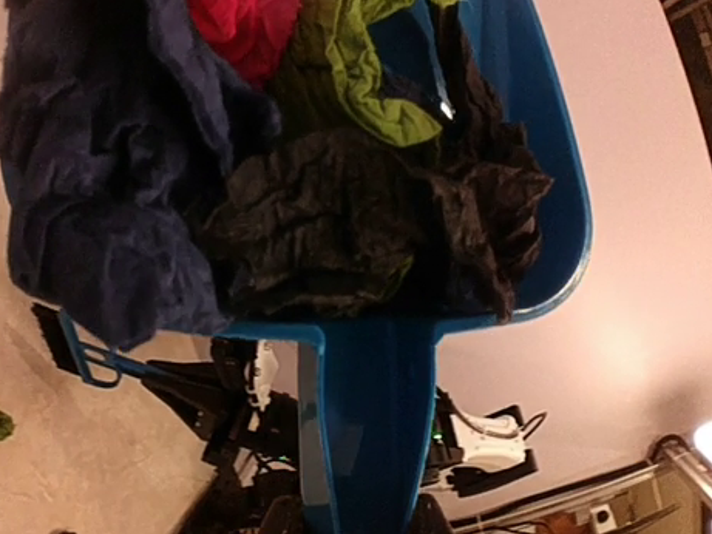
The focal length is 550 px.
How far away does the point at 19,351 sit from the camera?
44.8 centimetres

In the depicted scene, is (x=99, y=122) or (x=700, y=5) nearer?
(x=99, y=122)

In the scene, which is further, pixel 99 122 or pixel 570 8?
pixel 570 8

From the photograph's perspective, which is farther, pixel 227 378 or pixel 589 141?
pixel 589 141

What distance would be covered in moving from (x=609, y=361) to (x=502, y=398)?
0.652 ft

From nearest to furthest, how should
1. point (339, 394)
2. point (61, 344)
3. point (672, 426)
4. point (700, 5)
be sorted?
point (339, 394)
point (61, 344)
point (672, 426)
point (700, 5)

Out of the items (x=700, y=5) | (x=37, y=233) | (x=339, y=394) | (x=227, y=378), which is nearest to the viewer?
(x=37, y=233)

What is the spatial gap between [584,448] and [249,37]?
0.990 metres

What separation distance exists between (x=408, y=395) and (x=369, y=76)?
0.172 feet

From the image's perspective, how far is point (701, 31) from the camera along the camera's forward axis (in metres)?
2.085

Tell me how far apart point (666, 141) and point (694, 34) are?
2040 mm

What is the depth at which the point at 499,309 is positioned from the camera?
0.276 feet

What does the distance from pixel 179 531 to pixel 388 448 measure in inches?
25.92

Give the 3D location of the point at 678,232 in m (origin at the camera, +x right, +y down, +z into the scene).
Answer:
(0.560, -0.056, 0.833)

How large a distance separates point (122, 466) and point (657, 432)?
0.895 metres

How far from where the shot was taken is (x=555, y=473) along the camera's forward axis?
0.908 meters

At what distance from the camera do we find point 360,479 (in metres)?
0.081

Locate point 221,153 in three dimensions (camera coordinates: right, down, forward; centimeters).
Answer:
(-1.8, -1.5, 7.1)

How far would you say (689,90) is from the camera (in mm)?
793

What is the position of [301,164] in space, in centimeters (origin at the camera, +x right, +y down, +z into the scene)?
(-0.8, -1.5, 8.0)

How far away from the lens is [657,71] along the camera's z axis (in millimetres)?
791

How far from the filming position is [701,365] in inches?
34.16

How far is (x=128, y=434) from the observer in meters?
0.590
